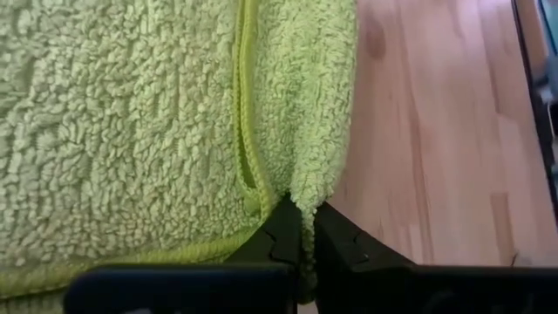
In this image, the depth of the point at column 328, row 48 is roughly 113mm.
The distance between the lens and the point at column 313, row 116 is 107mm.
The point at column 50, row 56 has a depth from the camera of 86mm.
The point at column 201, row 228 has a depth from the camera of 101mm.
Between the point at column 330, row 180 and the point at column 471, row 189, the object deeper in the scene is the point at column 471, row 189.
